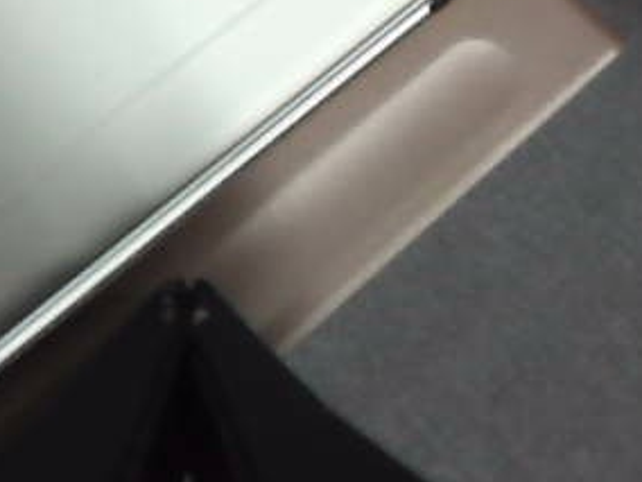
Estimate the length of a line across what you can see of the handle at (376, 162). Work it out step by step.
Actual span: about 2.3 cm
Opposite edges: (324, 105), (431, 222)
Span in the image = sqrt((431 - 324)^2 + (222 - 105)^2) = 159 px
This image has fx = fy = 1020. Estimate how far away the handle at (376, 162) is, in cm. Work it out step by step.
Depth = focal length * actual span / span in the image = 1020 * 2.3 / 159 = 14.8 cm
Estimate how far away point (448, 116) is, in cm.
15.3
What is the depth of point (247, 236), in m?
0.144
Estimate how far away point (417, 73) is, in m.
0.154
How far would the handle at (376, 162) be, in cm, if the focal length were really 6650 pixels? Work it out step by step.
Depth = focal length * actual span / span in the image = 6650 * 2.3 / 159 = 96.2 cm
